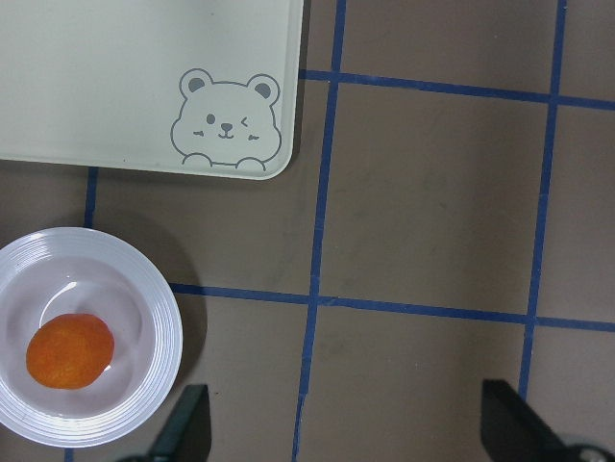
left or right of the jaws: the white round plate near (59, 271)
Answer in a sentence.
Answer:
For the white round plate near (59, 271), it's left.
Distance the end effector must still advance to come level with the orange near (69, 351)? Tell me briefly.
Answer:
The orange near (69, 351): 24.3 cm.
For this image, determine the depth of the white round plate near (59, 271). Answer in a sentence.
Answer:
It's about 46.0 cm away.
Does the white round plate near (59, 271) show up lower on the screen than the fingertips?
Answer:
No.
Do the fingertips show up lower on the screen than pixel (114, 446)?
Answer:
No.
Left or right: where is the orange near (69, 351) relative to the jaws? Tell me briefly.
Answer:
Going by the photo, left.
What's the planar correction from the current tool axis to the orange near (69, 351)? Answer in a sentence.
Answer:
Go 23.4 cm to the left and 8.1 cm down.
